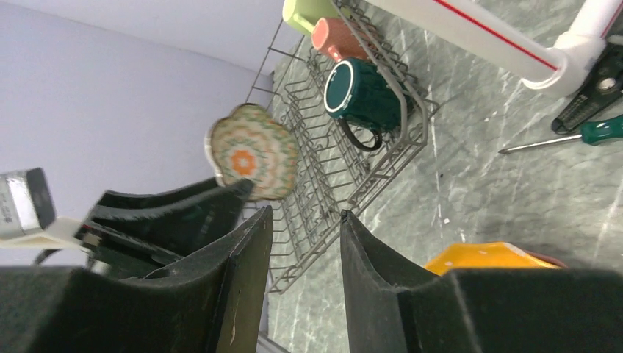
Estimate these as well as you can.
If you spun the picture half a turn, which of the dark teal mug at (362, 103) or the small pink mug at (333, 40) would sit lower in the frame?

the small pink mug

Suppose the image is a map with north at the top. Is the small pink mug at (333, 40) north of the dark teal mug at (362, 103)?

yes

